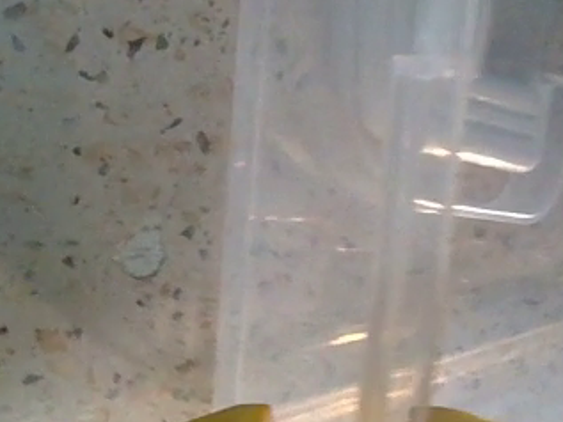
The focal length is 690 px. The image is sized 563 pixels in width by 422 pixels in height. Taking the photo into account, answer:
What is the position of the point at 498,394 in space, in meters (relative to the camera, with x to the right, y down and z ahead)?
(0.057, 0.048, 0.180)

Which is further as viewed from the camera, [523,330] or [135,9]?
[523,330]

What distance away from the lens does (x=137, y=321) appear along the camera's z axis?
11.3cm

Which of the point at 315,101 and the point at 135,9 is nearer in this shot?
the point at 135,9

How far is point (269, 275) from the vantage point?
125 millimetres

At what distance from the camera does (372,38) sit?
0.12m

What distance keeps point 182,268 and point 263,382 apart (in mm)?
31

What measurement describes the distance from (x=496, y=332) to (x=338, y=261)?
6.1 centimetres

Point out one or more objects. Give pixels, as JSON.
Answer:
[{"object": "small moulded clear clasp", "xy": [503, 148]}, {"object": "clear whitish rectangular plastic case", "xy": [299, 174]}]

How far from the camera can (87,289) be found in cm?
10.7

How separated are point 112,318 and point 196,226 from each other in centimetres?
1.9

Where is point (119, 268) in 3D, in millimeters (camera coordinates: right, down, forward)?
(-25, 9, 109)

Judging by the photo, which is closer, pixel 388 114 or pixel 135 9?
pixel 135 9

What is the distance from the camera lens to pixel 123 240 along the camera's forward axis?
0.11m

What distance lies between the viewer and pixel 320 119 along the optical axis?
123 mm

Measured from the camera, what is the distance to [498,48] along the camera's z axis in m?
0.14

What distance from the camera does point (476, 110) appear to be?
0.14 m
